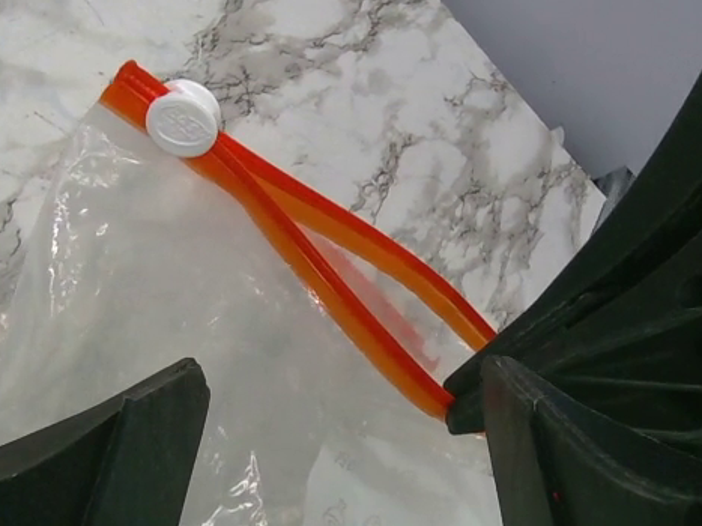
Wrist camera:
What's the straight distance from the point at (370, 39) over to the point at (582, 5)? Use millimetres. No need to be exact. Just the number.
Answer:
205
How far back from the lens is the point at (609, 313)? Use millimetres. No need to be exact. Just the number.
Answer:
153
Check whether the distance from the camera to the point at (370, 39) exceeds 640 millimeters.
Answer:
Nope.
Tell me the distance from the viewpoint to the point at (417, 98). Use millimetres. No need to be exact. Just the number.
Answer:
500
How far does the camera sit from the point at (164, 305)? Use millimetres. No need to be exact. Just the number.
Answer:
339
please estimate depth for the point at (8, 487)
Use millimetres. No need to be exact. Just the number.
Answer:
70
